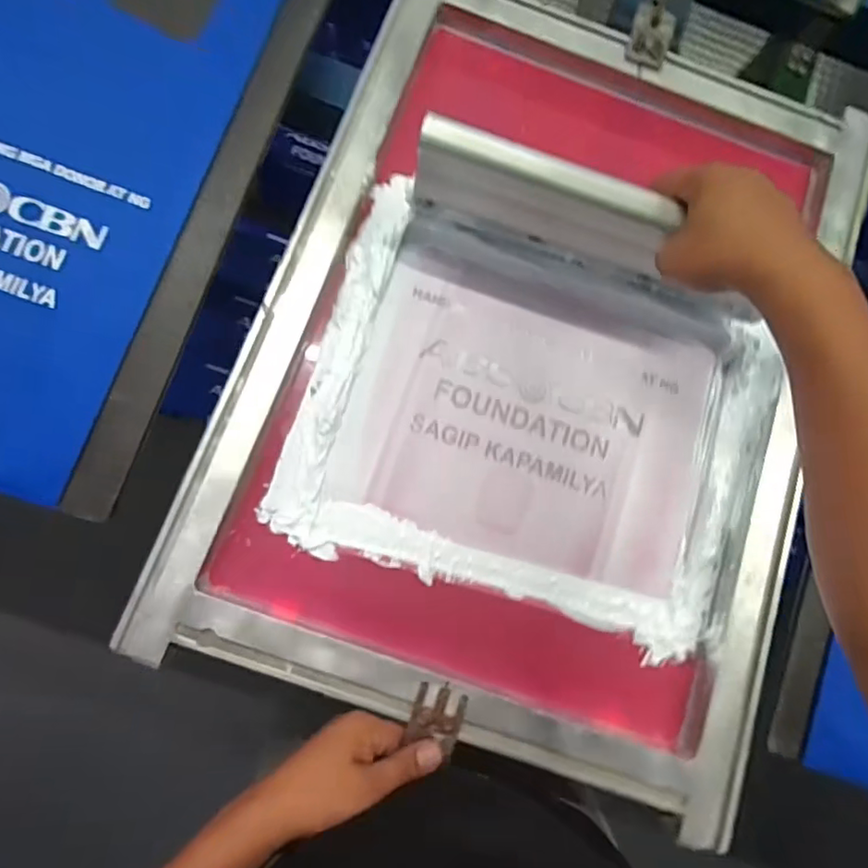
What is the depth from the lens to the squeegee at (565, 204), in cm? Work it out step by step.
Edges: (418, 139), (676, 229)
Physical span across the line of sight ≈ 20.9 cm
Span in the image = √((676 - 418)² + (229 - 139)²) = 273 px
Focal length ≈ 590 px
Distance from the camera = focal length · physical span / span in the image = 590 · 20.9 / 273 = 45.2 cm
